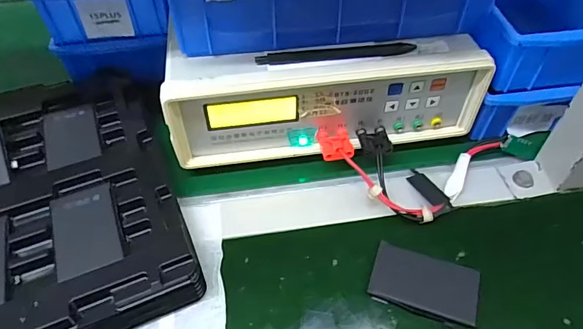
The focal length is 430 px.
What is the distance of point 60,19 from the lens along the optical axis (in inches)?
17.13

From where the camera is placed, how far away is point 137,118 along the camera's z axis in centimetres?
41.6

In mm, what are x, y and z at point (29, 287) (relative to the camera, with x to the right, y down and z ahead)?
(-185, 87, 306)

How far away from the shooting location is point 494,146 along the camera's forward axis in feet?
1.40

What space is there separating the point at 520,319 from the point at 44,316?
0.34 m

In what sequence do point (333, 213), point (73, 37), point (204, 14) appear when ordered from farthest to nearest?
1. point (73, 37)
2. point (333, 213)
3. point (204, 14)

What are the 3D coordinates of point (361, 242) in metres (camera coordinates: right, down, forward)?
(0.060, 0.066, 0.370)

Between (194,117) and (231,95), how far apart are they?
39mm

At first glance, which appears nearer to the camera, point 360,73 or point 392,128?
point 360,73

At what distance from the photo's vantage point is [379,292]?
33.9cm

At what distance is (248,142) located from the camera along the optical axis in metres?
0.41

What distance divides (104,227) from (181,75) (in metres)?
0.14

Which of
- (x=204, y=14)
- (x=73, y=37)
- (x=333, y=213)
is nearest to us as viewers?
(x=204, y=14)

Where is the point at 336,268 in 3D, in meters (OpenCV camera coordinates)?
(0.037, 0.086, 0.357)

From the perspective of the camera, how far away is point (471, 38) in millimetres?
393

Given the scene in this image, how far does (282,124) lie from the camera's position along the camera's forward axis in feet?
1.30

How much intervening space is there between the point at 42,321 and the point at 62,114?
8.54 inches

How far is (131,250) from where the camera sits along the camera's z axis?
326mm

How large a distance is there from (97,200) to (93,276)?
71 mm

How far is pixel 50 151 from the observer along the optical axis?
0.40 meters

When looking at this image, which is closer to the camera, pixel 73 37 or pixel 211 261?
pixel 211 261

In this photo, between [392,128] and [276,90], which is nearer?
[276,90]

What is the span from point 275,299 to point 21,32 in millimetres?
483
